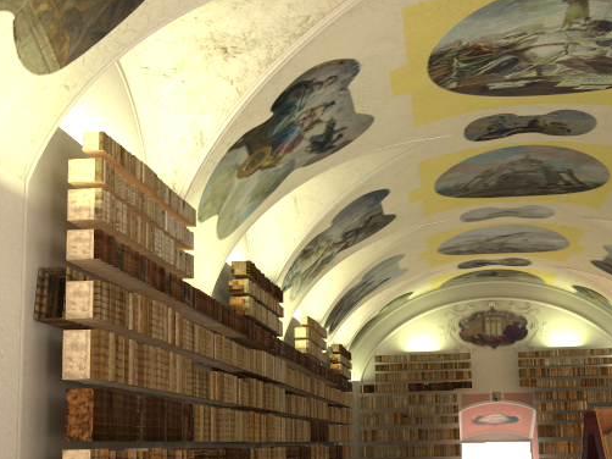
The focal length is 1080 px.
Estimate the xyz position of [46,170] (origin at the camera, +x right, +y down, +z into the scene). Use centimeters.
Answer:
(-257, -59, 1078)

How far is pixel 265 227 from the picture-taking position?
71.4 feet

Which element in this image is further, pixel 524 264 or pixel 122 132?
pixel 524 264

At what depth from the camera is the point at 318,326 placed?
27.6 m

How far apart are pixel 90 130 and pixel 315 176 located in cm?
711

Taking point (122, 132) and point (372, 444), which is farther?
point (372, 444)

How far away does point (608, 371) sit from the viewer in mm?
37210

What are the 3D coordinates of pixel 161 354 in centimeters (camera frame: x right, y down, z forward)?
(-165, 143, 1235)

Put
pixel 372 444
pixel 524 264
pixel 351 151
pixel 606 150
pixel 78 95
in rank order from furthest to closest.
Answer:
pixel 372 444 → pixel 524 264 → pixel 606 150 → pixel 351 151 → pixel 78 95

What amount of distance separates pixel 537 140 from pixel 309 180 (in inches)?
200

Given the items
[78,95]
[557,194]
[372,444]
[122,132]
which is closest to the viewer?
[78,95]

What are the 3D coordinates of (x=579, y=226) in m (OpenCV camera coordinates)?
(7.23, -0.08, 28.42)

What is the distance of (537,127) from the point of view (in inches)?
797

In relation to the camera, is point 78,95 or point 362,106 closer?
point 78,95

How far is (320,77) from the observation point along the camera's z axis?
48.9 feet

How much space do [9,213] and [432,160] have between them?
43.0 ft

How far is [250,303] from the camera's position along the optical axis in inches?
713

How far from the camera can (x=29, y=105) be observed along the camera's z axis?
9588 mm

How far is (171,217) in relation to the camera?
13117mm

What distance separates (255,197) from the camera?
17.3 meters

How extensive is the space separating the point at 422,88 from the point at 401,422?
22606 mm

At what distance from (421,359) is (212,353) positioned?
23.9m

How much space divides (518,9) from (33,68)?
7587mm
